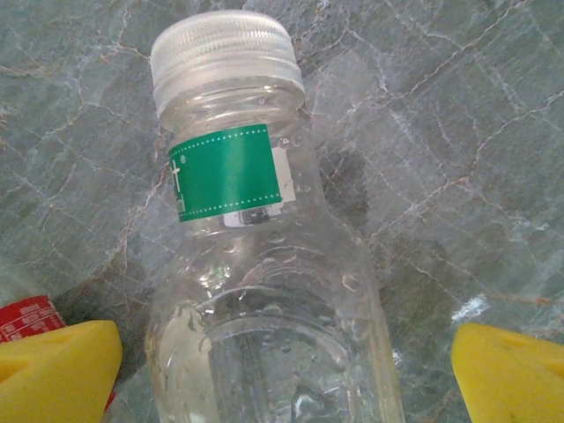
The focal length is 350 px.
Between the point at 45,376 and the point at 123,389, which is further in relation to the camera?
the point at 123,389

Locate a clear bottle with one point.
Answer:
[256,176]

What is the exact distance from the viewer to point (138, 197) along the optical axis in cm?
13.2

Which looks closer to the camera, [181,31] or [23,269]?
[181,31]

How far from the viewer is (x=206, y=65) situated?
8.3 centimetres

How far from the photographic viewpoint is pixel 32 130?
13.4cm

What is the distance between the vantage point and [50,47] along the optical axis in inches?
5.16

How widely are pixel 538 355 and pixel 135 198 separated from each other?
0.131 metres

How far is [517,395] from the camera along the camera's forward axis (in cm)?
7.0

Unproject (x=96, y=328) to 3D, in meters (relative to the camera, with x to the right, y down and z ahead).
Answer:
(-0.046, 0.029, 0.083)

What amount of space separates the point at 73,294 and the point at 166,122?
9.1 cm

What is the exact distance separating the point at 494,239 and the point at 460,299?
2.4cm

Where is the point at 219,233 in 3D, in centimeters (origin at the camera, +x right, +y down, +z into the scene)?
(-1.6, 0.6, 8.2)

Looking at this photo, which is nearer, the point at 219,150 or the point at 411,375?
the point at 219,150

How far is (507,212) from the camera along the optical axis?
0.117m

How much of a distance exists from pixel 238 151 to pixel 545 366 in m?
0.078

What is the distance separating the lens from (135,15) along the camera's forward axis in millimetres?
127

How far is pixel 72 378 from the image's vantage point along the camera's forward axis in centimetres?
7.3
